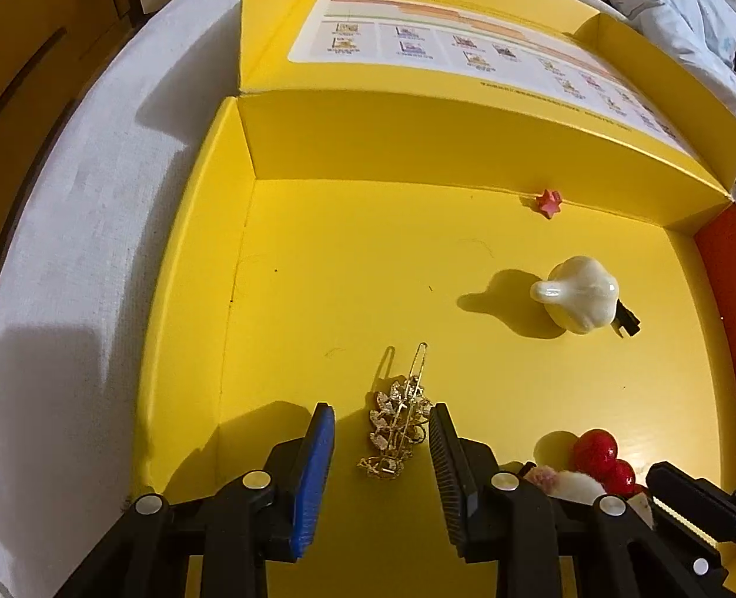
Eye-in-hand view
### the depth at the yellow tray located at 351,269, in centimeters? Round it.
The depth is 16 cm.

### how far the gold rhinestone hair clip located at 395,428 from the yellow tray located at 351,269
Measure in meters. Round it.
My estimate is 0.07 m.

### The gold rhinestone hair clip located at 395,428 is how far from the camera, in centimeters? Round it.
13 cm or so.

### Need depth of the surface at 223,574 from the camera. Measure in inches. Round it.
Estimated at 2 in.

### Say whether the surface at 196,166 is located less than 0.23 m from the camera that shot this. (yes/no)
yes

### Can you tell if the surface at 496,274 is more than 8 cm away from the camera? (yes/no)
yes

